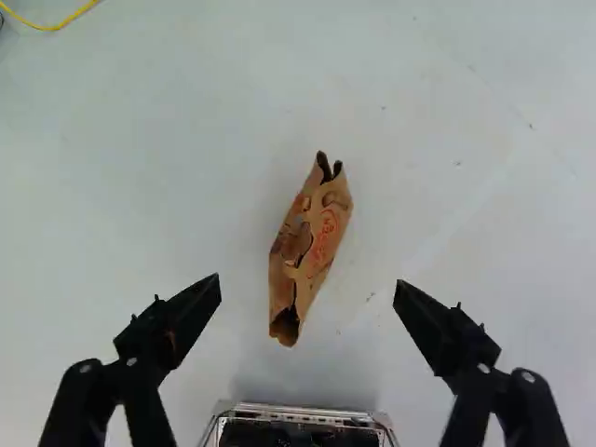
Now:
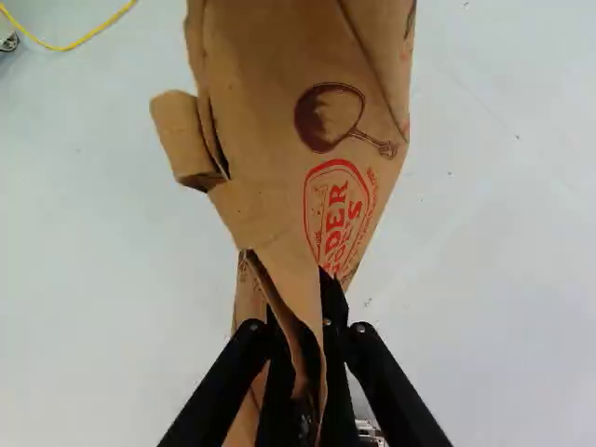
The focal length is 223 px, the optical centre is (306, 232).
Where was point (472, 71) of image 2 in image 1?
[484, 52]
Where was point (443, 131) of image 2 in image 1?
[451, 118]
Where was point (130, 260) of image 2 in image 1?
[125, 252]
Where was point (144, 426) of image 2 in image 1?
hidden
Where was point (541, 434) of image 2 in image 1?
hidden
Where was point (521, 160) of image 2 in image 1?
[532, 149]
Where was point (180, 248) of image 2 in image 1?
[176, 240]
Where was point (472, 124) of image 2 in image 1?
[482, 110]
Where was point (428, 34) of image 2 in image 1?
[438, 12]
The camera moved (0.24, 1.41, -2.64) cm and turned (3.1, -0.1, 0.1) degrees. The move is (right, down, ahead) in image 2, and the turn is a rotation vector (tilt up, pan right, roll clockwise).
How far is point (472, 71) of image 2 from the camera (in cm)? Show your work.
Same point in image 1: (484, 52)
Lens distortion: small
Corrected for the turn = (484, 52) rotated by (-3.1, 0.1, -0.1) degrees = (477, 71)
Shift in x = 477 − 472 = 5 px, too small to triangulate
Estimated depth ≈ 81.5 cm
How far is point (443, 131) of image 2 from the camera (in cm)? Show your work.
Same point in image 1: (451, 118)
Lens distortion: small
Corrected for the turn = (451, 118) rotated by (-3.1, 0.1, -0.1) degrees = (448, 132)
Shift in x = 448 − 443 = 5 px, too small to triangulate
Estimated depth ≈ 80.5 cm
